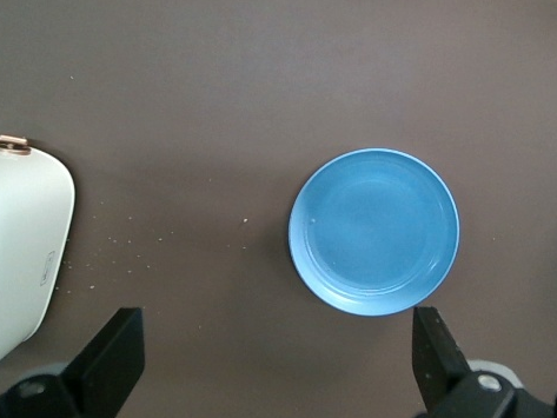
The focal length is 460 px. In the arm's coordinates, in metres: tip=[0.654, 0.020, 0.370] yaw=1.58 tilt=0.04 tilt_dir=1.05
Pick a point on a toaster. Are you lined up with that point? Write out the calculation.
Toaster: pixel (2, 194)
Where the gripper would land: (289, 161)
Error right in the image: about -0.249 m
Error up in the image: about -0.001 m
Image right, in the arm's axes = (cos(yaw), sin(yaw)) = (cos(1.58), sin(1.58)) = (-0.009, 1.000)
Image up, in the arm's axes = (-sin(yaw), cos(yaw)) = (-1.000, -0.009)
Move = error right * image right + error up * image up = -0.249 * (-0.009, 1.000) + (-0.001) * (-1.000, -0.009) = (0.003, -0.249) m
New position = tip + move = (0.654, 0.020) + (0.003, -0.249) = (0.657, -0.229) m
Length of the move = sqrt(0.003^2 + (-0.249)^2) = 0.249 m
Lined up (within 0.02 m)? 0.249 >= 0.02, so no
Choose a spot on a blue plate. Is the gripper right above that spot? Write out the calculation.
Blue plate: pixel (373, 221)
Where the gripper would land: (289, 161)
Error right in the image: about 0.099 m
Error up in the image: about -0.075 m
Image right, in the arm's axes = (cos(yaw), sin(yaw)) = (cos(1.58), sin(1.58)) = (-0.009, 1.000)
Image up, in the arm's axes = (-sin(yaw), cos(yaw)) = (-1.000, -0.009)
Move = error right * image right + error up * image up = 0.099 * (-0.009, 1.000) + (-0.075) * (-1.000, -0.009) = (0.074, 0.100) m
New position = tip + move = (0.654, 0.020) + (0.074, 0.100) = (0.728, 0.120) m
Length of the move = sqrt(0.074^2 + 0.100^2) = 0.124 m
Lined up (within 0.02 m)? 0.124 >= 0.02, so no
